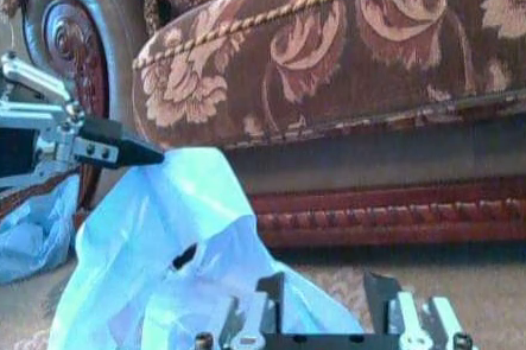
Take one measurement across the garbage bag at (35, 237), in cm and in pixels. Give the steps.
Physical span: about 20.5 cm
Opposite edges: (19, 208), (52, 268)
Span in pixels = sqrt((52 - 19)^2 + (268 - 208)^2) = 68 px
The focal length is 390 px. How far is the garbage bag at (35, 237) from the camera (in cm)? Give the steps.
Depth = focal length * physical span / span in pixels = 390 * 20.5 / 68 = 117.6 cm
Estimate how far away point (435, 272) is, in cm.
77.1
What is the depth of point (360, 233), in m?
0.753
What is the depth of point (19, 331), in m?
0.899
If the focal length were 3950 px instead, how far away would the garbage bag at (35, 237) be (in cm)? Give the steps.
Depth = focal length * physical span / span in pixels = 3950 * 20.5 / 68 = 1190.8 cm
